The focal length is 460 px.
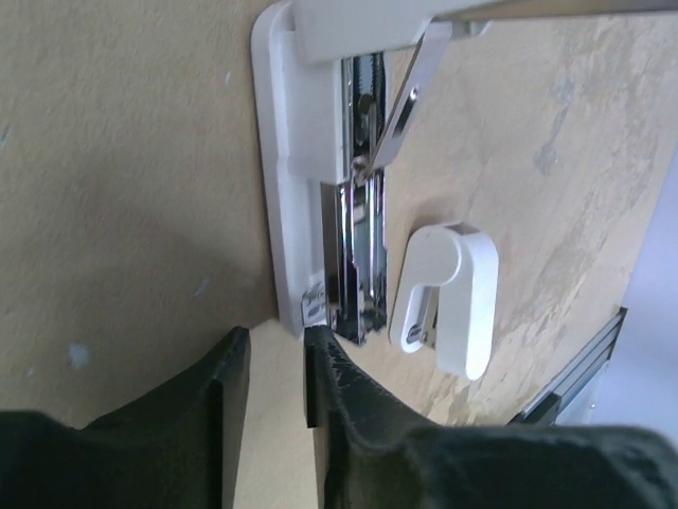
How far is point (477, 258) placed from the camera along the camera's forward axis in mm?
189

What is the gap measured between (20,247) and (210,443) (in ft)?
0.198

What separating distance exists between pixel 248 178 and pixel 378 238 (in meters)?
0.042

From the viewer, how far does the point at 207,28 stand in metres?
0.109

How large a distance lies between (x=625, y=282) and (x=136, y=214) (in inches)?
24.41

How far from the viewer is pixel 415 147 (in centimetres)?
18.6

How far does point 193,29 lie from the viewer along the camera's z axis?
0.107m

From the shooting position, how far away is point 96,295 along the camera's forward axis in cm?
11.0

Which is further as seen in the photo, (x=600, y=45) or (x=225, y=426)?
(x=600, y=45)

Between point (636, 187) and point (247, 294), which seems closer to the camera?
point (247, 294)

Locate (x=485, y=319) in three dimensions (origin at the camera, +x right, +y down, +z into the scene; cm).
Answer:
(6.2, 2.8, 19.9)

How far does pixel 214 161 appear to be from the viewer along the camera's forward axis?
0.122m

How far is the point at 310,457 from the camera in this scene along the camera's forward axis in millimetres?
205

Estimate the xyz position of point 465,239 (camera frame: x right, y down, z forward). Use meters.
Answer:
(0.051, -0.006, 0.191)

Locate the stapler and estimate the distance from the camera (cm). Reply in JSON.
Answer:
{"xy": [289, 159], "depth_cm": 12.5}

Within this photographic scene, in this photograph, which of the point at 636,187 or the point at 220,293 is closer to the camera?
the point at 220,293

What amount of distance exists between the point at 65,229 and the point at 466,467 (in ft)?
0.331

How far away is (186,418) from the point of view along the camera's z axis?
0.072m
